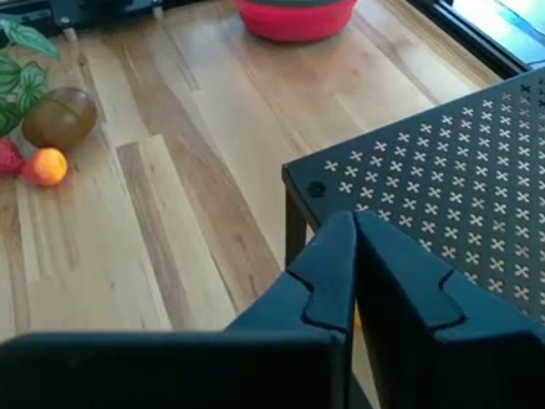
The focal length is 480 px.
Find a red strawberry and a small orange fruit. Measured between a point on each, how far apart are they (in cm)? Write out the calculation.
Red strawberry: pixel (2, 159), depth ≈ 41.8 cm
Small orange fruit: pixel (44, 168), depth ≈ 40.6 cm
Offset in the image plane ≈ 4.5 cm
Depth offset = 41.8 - 40.6 = 1.2 cm
Straight-line distance = √(offset in the image plane² + depth offset²) = √(4.5² + 1.2²) = 4.7 cm
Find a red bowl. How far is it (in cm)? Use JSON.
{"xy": [299, 19], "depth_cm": 52.8}
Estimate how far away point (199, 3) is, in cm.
64.2
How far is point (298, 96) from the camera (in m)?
0.512
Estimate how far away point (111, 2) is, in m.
0.596
